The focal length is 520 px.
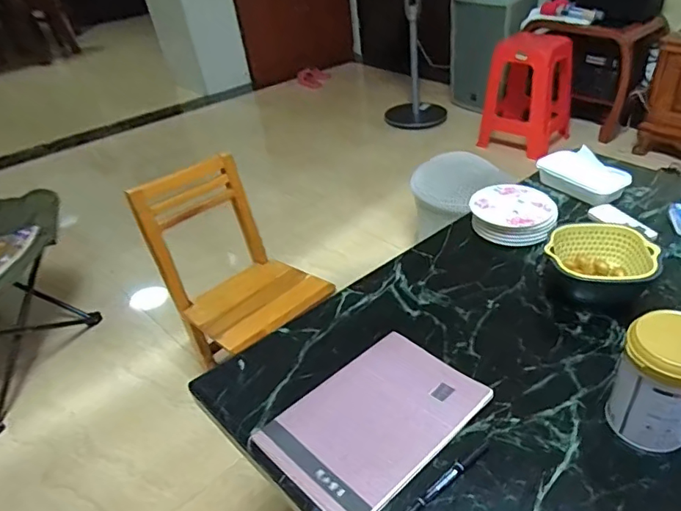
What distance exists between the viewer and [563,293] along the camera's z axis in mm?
776

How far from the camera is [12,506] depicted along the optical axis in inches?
50.16

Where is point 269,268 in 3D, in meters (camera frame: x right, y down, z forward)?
(-0.172, 0.037, 1.344)

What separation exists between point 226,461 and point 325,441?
2.270 ft

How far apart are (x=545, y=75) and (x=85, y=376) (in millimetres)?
2061

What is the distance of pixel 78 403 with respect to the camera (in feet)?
4.830

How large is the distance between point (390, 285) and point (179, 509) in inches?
28.86

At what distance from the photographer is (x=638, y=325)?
534 mm

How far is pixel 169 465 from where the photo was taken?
1.238 metres

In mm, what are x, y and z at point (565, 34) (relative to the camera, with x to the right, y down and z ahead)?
(1082, -1049, 2460)

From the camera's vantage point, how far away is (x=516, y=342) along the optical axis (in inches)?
28.73

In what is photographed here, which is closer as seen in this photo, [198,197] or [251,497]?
[251,497]

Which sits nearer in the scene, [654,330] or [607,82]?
[654,330]

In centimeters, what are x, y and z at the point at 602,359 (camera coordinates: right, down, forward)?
(37.1, 14.7, 68.1)

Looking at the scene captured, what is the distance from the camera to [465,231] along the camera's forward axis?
98.8 centimetres

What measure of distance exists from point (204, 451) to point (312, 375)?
0.659m

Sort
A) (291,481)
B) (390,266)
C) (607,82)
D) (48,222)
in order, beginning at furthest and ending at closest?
(607,82)
(48,222)
(390,266)
(291,481)

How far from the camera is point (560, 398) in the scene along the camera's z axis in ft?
2.085

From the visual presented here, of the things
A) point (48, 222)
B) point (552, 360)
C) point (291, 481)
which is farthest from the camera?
point (48, 222)

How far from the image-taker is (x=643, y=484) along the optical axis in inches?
20.41

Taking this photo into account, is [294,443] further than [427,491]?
Yes

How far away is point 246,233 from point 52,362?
2.370 ft

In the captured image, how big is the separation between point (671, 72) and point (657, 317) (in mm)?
2090
